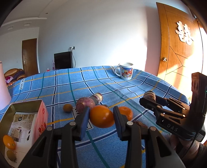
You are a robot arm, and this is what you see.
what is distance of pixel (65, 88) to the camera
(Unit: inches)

13.3in.

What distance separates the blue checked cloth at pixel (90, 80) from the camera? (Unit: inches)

17.0in.

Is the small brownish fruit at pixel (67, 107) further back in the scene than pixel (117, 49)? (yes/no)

No.

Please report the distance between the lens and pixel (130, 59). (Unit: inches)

42.6in.

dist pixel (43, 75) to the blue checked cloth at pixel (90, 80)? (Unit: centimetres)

28.7cm.

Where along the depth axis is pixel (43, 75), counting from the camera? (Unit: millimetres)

361mm.

